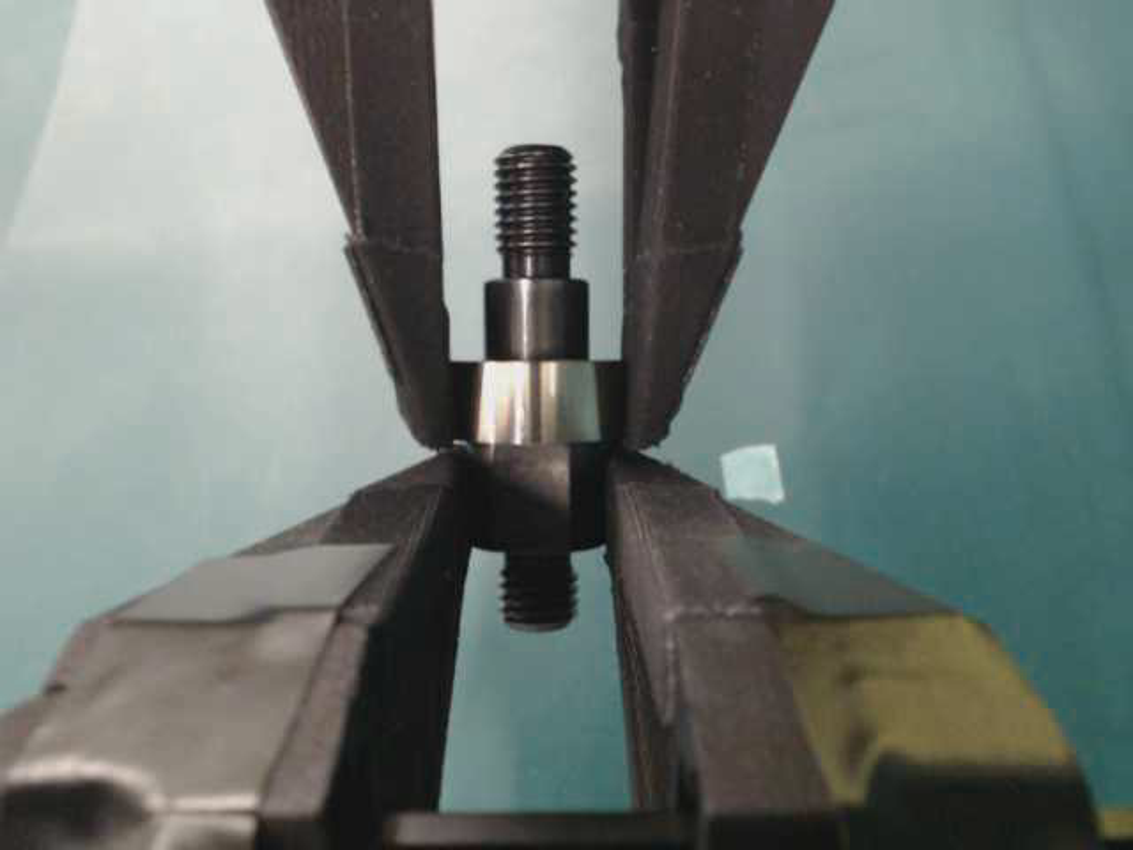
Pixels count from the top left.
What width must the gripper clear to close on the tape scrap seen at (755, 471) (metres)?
0.012m
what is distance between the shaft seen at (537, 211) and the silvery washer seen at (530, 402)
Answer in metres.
0.026m
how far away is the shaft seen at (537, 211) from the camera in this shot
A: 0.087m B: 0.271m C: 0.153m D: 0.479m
C
